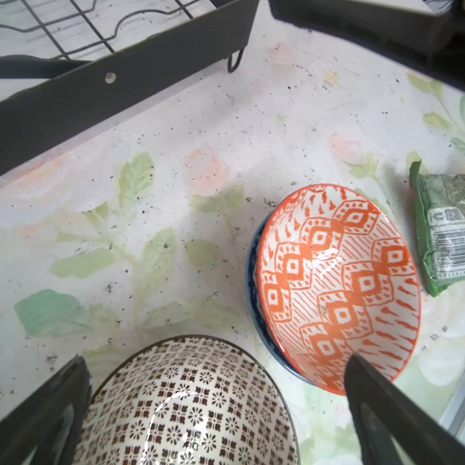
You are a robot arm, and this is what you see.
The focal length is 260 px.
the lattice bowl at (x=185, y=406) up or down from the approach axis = down
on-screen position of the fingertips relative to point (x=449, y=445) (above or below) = above
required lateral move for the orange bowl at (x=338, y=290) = right
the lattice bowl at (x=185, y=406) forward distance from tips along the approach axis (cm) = 3
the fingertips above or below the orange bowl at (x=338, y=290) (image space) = below
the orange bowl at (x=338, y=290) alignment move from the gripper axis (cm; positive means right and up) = 10, -5
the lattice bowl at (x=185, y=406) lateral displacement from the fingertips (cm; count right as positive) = -2
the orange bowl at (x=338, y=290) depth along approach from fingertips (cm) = 10
